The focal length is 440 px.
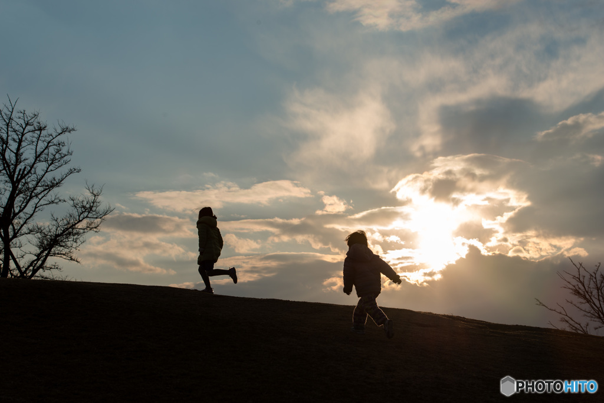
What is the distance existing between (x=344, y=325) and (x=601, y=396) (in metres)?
4.95

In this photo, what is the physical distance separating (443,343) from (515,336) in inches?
108

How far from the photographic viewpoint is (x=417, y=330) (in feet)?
33.1

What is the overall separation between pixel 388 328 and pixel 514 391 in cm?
258

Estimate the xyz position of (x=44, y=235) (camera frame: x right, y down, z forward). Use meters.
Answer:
(-13.56, 1.80, 23.16)

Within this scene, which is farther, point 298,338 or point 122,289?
point 122,289

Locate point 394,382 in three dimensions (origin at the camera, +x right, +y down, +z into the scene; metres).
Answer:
(1.33, 2.62, 6.35)

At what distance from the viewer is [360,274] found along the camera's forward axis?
30.2 ft

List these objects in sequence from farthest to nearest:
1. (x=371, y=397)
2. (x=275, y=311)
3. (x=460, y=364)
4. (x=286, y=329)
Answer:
(x=275, y=311) → (x=286, y=329) → (x=460, y=364) → (x=371, y=397)

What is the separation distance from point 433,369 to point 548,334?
574 centimetres

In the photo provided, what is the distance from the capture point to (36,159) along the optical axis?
74.2 feet

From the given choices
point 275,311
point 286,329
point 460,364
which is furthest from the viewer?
point 275,311

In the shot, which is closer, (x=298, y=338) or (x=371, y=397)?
(x=371, y=397)

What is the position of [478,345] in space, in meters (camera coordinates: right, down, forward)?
(3.64, 2.97, 9.06)

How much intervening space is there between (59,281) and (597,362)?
12098mm

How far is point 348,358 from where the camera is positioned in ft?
24.1

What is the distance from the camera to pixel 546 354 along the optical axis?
8758 mm

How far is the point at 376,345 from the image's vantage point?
27.3ft

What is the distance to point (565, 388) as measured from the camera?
6656 millimetres

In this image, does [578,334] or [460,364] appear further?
[578,334]

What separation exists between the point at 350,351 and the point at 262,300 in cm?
491

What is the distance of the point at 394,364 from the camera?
7.19m

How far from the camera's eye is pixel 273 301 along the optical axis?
40.2ft
